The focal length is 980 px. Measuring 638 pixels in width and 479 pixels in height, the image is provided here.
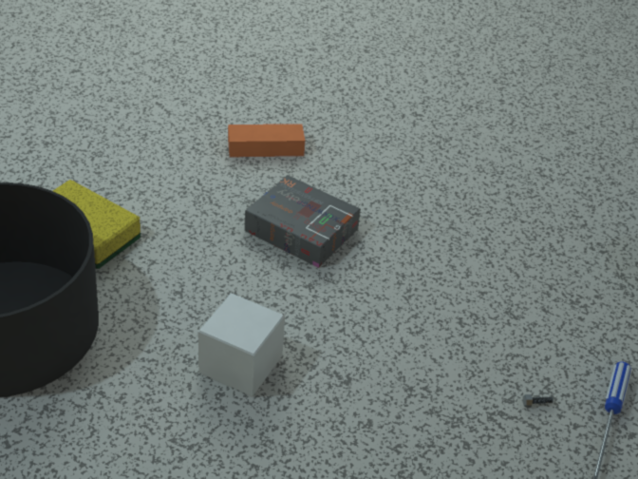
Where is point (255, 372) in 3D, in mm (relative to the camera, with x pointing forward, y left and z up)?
(814, 52, -110)

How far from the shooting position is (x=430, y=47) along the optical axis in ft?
4.230

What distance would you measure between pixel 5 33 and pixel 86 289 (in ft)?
1.843

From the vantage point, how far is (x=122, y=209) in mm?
959

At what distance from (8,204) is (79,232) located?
0.247 feet

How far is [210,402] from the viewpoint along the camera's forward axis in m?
0.822

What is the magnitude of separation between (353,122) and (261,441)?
0.471m

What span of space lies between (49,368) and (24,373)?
0.022 m

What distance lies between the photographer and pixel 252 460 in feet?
2.563

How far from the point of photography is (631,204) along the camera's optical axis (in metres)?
1.066

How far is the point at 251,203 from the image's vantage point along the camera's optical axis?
1.022m

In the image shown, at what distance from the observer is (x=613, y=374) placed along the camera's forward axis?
0.864 m

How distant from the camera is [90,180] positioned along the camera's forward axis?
3.389ft

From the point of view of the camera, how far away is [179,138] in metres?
1.100

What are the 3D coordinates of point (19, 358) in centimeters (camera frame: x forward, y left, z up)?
(78.7, 24.0, -9.6)

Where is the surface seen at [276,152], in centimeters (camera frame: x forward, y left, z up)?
(108.3, 4.7, 9.6)

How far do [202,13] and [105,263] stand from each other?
50.1cm
